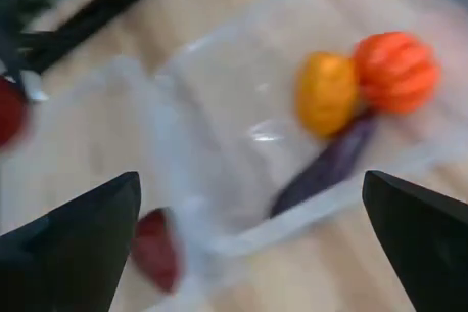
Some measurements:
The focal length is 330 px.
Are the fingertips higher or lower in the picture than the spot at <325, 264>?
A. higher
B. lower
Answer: A
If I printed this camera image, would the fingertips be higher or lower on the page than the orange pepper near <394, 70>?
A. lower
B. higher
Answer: A
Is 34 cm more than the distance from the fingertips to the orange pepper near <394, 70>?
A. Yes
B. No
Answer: A
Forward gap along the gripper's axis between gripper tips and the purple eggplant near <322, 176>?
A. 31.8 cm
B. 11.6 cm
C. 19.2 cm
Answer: C
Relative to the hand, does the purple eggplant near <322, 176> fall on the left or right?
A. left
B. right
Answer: B
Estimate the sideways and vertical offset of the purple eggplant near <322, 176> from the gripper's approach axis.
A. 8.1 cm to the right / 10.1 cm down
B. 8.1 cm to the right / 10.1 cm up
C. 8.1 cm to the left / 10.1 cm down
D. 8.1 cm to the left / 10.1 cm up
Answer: A
